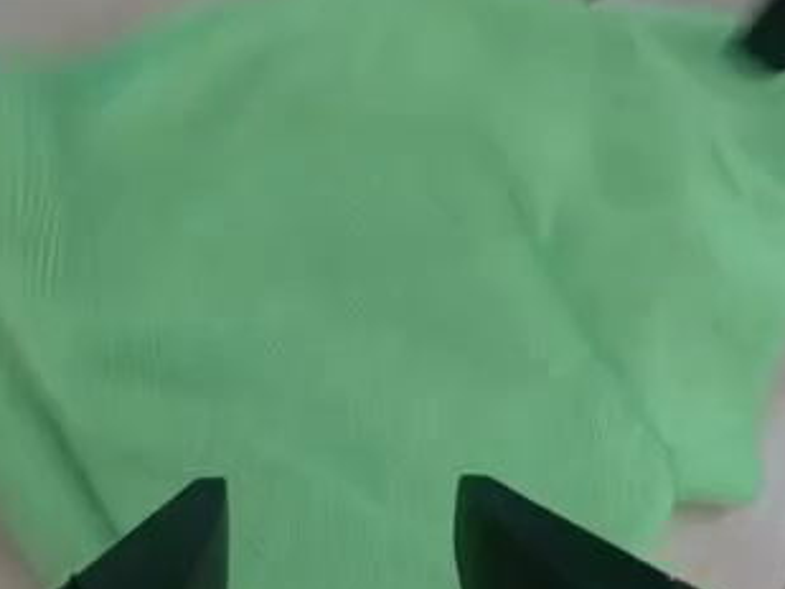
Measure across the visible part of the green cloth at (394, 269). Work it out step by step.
True span ~ 20.5 cm
Edges: (161, 22), (649, 539)
Span in the image = sqrt((649 - 161)**2 + (539 - 22)**2) = 711 px
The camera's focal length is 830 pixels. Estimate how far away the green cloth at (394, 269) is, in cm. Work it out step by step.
Distance = focal length * true span / span in the image = 830 * 20.5 / 711 = 23.9 cm
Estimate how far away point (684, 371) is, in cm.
28.1
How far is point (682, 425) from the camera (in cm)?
27.7
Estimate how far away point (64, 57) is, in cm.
21.2
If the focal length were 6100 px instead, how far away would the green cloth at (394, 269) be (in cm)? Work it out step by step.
Distance = focal length * true span / span in the image = 6100 * 20.5 / 711 = 175.9 cm
